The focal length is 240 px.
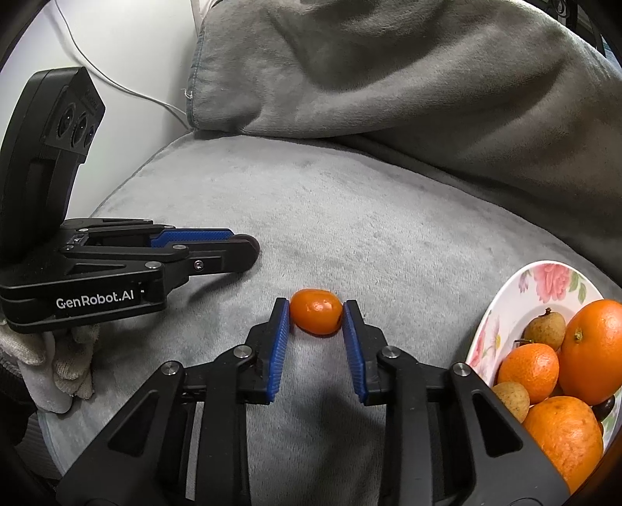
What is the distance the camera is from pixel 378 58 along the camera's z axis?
6.00 inches

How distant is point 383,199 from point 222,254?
0.127 metres

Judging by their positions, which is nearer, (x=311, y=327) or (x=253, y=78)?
(x=311, y=327)

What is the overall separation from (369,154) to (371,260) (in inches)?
5.03

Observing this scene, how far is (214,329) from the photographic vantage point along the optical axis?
0.127m

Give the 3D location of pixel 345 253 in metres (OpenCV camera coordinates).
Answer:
(0.021, 0.005, 0.154)

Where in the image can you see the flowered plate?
(517,304)

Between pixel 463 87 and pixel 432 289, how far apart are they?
14.9cm

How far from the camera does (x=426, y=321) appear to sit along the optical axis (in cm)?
12.0

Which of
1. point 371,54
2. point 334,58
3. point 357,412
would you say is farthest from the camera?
point 334,58

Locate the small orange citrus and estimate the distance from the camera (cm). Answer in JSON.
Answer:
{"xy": [316, 311], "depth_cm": 11.4}

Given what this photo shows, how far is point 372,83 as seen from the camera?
6.79 inches

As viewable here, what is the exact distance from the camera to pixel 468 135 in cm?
15.3

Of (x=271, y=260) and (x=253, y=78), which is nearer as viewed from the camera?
(x=271, y=260)

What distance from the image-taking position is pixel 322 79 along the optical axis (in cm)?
19.6

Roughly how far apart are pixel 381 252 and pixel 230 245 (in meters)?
0.094

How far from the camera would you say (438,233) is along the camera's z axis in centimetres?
15.7

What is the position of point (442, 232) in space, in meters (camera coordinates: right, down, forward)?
(0.094, -0.010, 0.157)

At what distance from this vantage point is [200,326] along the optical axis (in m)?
0.129
